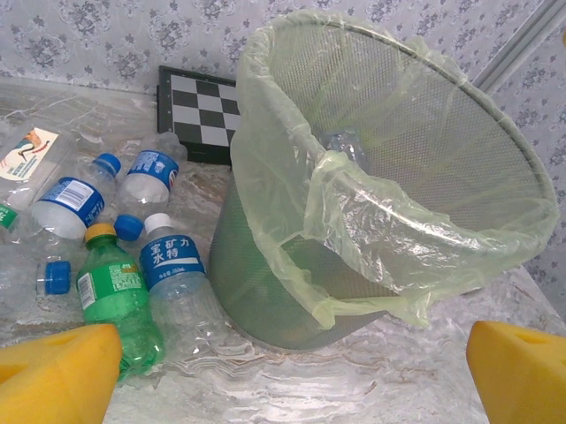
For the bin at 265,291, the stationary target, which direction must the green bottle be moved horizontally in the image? right
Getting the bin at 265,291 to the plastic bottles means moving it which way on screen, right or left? left
